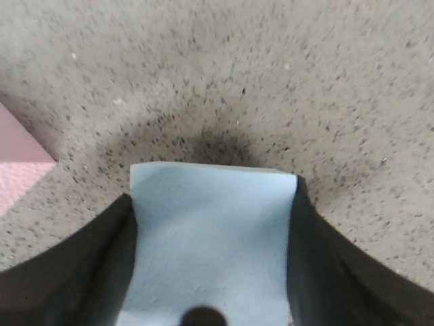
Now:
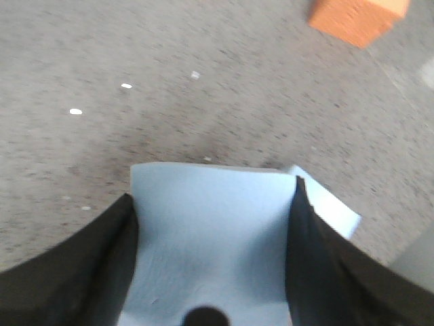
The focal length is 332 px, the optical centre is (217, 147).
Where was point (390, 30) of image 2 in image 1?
out of view
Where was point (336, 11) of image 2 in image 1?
out of view
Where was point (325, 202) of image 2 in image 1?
out of view
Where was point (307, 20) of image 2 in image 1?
out of view
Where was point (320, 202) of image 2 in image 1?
out of view
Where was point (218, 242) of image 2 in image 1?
moved
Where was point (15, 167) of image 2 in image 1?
hidden
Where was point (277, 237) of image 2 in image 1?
moved
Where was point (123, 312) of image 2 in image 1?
moved
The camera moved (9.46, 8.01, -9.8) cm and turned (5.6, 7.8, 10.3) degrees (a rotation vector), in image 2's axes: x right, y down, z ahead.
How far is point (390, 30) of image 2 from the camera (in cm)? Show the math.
Match in image 1: out of view, so can't triangulate
Depth ≈ 33.7 cm
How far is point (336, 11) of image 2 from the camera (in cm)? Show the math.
Match in image 1: out of view, so can't triangulate
Depth ≈ 29.3 cm
